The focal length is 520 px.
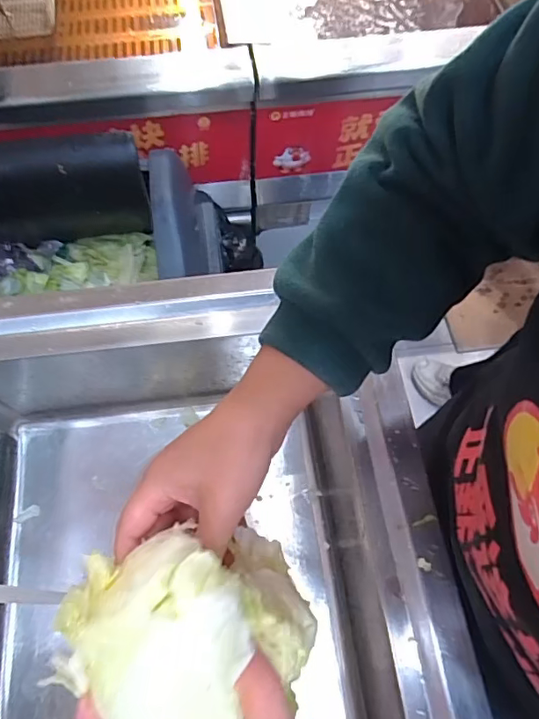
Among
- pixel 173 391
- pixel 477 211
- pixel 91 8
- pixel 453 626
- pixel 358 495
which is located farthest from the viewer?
pixel 91 8

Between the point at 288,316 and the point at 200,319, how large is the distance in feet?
0.84

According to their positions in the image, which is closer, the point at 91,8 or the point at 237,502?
the point at 237,502

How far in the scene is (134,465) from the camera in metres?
0.69

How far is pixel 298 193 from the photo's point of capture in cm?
94.2

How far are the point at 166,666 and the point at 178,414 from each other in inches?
19.56

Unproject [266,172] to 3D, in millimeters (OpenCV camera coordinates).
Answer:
(-7, -334, 905)

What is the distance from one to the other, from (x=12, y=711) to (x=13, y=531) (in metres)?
0.19

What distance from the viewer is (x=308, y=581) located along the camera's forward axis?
645mm

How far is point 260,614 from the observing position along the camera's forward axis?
0.880 feet

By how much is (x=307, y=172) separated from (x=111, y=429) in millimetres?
559

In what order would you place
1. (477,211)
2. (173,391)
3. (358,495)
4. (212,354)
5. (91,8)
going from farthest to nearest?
(91,8) → (173,391) → (212,354) → (358,495) → (477,211)

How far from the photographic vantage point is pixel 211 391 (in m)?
0.70

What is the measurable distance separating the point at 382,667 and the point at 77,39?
1052mm

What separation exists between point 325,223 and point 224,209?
0.67 metres

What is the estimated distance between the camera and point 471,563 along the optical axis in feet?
1.19

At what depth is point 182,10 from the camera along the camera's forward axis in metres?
0.96

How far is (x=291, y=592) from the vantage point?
30.1 centimetres

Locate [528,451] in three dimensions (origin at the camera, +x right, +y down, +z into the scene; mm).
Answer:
(123, 43, 258)

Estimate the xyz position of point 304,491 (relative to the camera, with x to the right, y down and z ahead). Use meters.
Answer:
(0.043, 0.169, 0.683)

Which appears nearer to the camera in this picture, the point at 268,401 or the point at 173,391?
the point at 268,401

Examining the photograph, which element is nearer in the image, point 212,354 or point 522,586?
point 522,586

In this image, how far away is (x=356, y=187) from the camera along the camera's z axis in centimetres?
30.6
